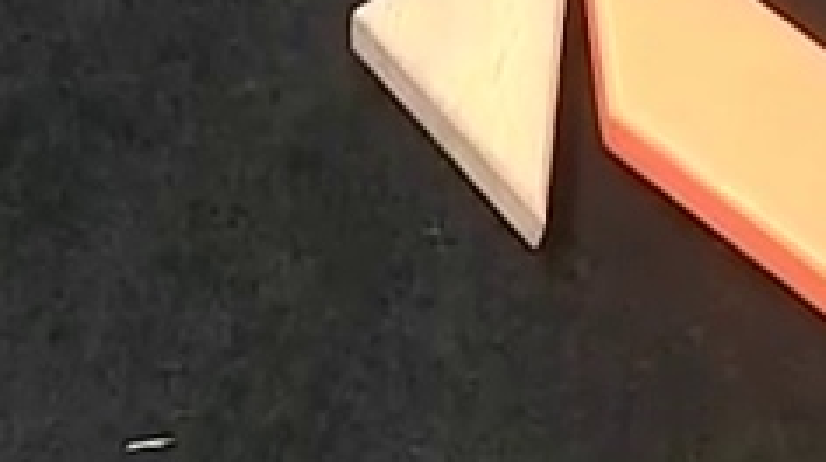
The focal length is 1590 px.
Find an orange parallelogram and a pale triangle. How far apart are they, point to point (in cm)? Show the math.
Orange parallelogram: pixel (764, 162), depth ≈ 18.4 cm
Pale triangle: pixel (481, 57), depth ≈ 18.9 cm
Difference in the image plane ≈ 3.6 cm
Depth difference = 18.9 - 18.4 = 0.5 cm
Distance = √(difference in the image plane² + depth difference²) = √(3.6² + 0.5²) = 3.6 cm
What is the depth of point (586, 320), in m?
0.184
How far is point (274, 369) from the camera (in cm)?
17.8
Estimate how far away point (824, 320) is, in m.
0.187
